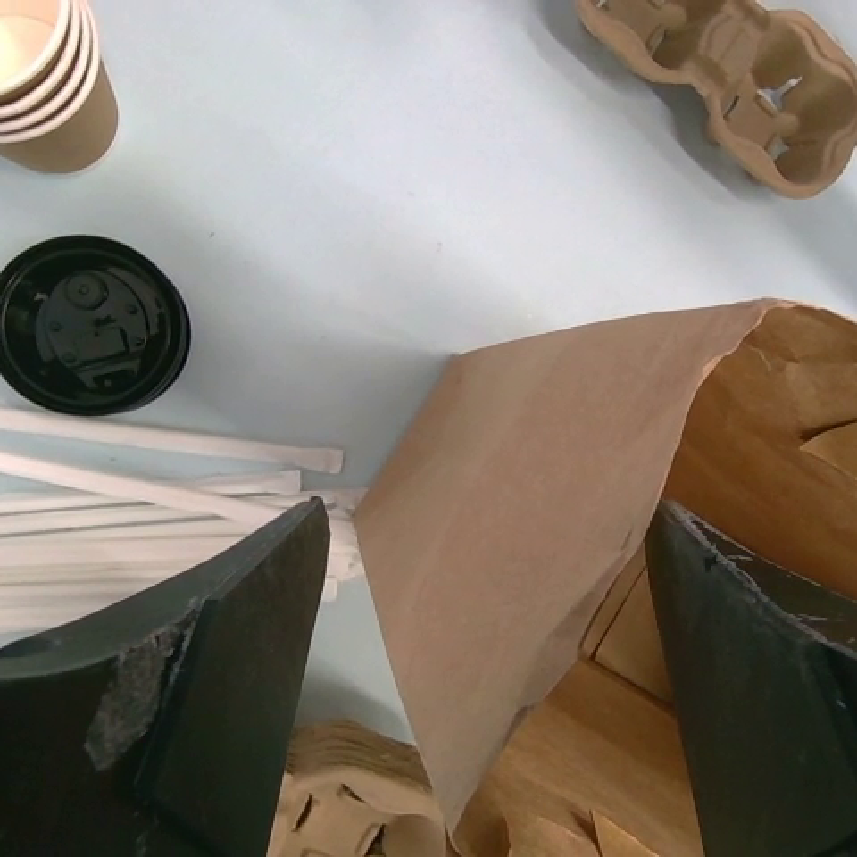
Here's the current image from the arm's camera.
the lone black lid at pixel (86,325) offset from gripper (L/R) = Left: 20.9 cm
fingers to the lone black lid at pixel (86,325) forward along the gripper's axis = 19.3 cm
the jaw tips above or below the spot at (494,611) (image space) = Above
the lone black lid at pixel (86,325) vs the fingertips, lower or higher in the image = Higher
